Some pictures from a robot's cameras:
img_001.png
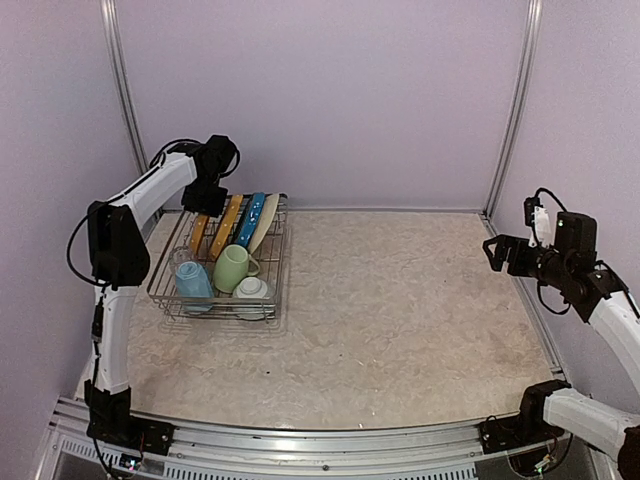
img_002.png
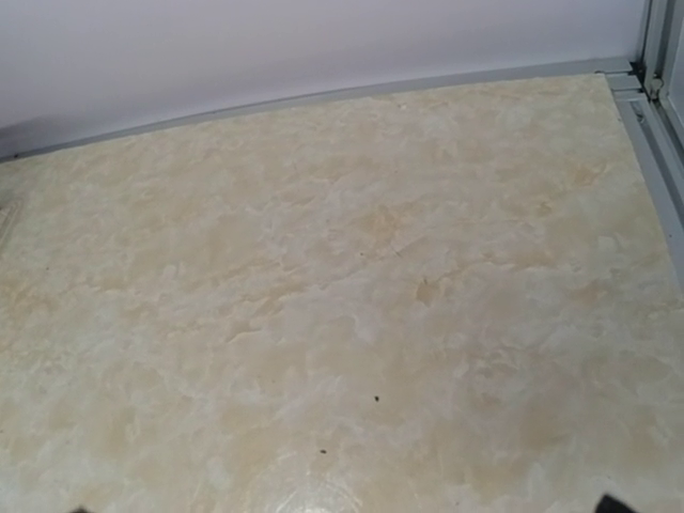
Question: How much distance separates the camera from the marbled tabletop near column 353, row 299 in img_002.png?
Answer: 15.5 inches

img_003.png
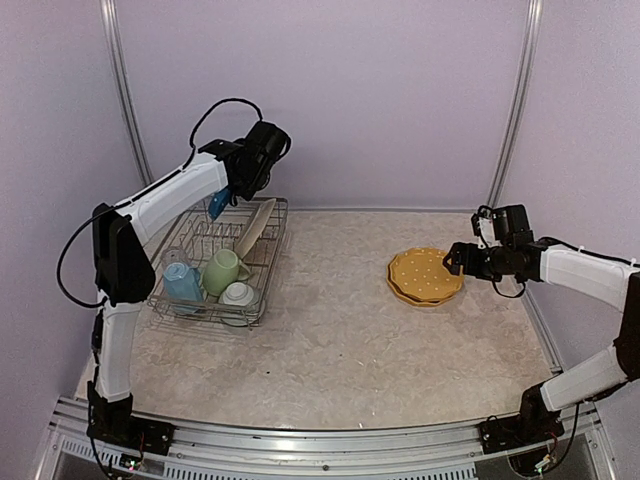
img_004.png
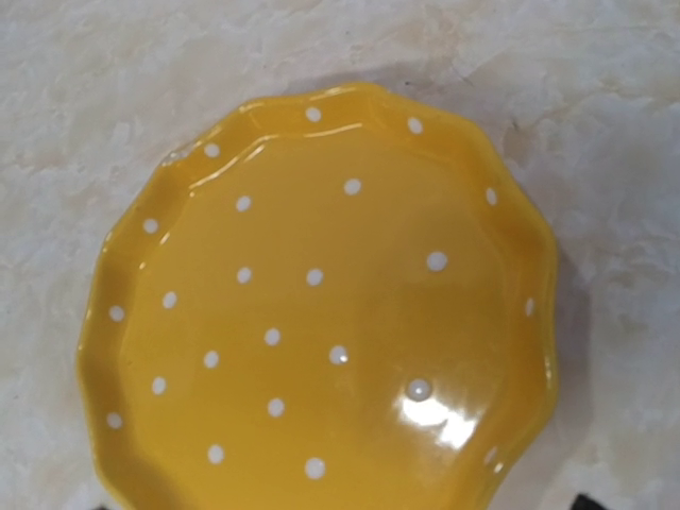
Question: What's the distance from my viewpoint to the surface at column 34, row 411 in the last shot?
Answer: 10.3 inches

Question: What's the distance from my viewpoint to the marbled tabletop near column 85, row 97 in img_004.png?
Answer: 12.6 inches

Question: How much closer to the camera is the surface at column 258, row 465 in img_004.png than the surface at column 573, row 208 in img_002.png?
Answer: 7.9 inches

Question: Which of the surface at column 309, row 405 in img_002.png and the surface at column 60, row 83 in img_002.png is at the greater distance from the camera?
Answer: the surface at column 60, row 83 in img_002.png

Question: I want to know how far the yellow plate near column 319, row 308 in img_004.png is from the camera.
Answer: 8.0 inches

